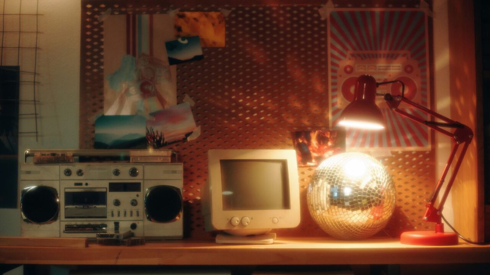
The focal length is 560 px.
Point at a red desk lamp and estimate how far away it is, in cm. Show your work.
Position in the image: (376, 122)
Edge pixels: (367, 75), (457, 243)
Size in pixels = √((457 - 367)² + (243 - 75)²) = 191 px
Physical size ≈ 53.7 cm
Distance from the camera = focal length · physical size / size in pixels = 560 · 53.7 / 191 = 157.4 cm
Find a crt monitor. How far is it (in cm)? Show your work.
Position in the image: (251, 191)
Edge pixels: (202, 201), (298, 182)
Size in pixels = √((298 - 202)² + (201 - 182)²) = 98 px
Physical size ≈ 27.9 cm
Distance from the camera = focal length · physical size / size in pixels = 560 · 27.9 / 98 = 159.4 cm
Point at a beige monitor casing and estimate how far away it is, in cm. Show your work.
Position in the image: (253, 215)
Edge pixels: (202, 200), (298, 191)
Size in pixels = √((298 - 202)² + (200 - 191)²) = 96 px
Physical size ≈ 27.2 cm
Distance from the camera = focal length · physical size / size in pixels = 560 · 27.2 / 96 = 158.7 cm
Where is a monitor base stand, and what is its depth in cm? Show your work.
Position in the image: (246, 239)
Edge pixels: (216, 239), (275, 238)
Size in pixels = √((275 - 216)² + (239 - 238)²) = 59 px
Physical size ≈ 16.5 cm
Distance from the camera = focal length · physical size / size in pixels = 560 · 16.5 / 59 = 156.6 cm
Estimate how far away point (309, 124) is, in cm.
181.8
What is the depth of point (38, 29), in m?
1.853
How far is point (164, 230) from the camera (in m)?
1.603
